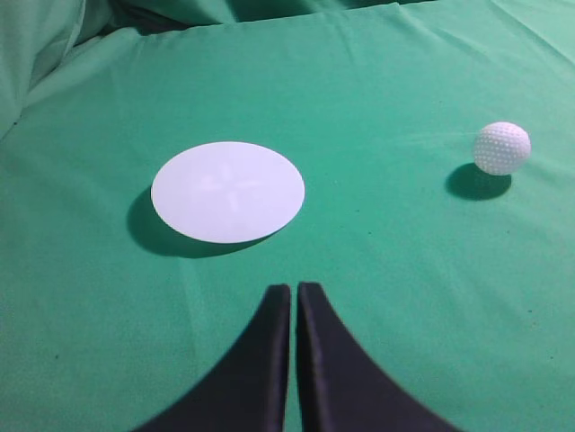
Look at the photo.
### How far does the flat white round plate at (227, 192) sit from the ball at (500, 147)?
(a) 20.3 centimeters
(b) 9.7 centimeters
a

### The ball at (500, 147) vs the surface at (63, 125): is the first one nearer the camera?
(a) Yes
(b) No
a

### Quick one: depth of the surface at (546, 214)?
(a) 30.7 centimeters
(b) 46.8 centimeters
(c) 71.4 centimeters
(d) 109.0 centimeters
a

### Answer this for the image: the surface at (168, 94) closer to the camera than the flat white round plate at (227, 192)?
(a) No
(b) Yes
a

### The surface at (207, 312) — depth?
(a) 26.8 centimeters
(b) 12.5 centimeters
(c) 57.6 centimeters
a

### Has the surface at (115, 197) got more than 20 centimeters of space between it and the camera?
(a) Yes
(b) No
a

